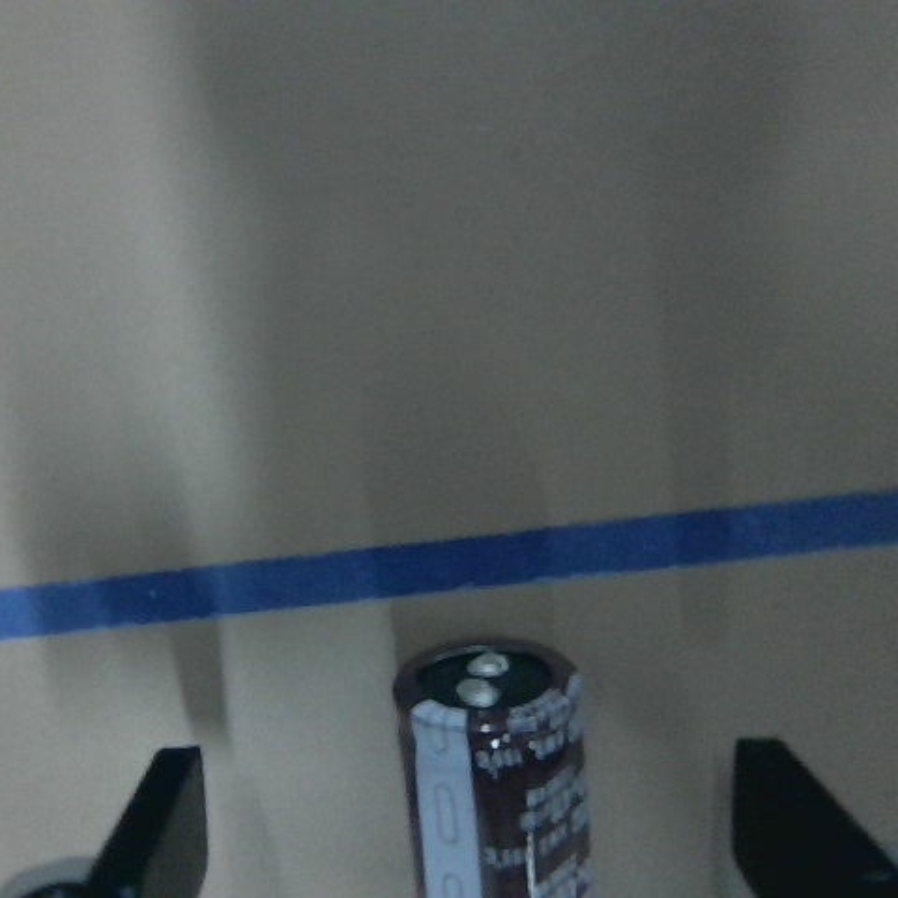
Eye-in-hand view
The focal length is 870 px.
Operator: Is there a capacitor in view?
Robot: Yes
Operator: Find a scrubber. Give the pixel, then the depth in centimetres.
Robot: I can't tell, because I don't see any scrubber.
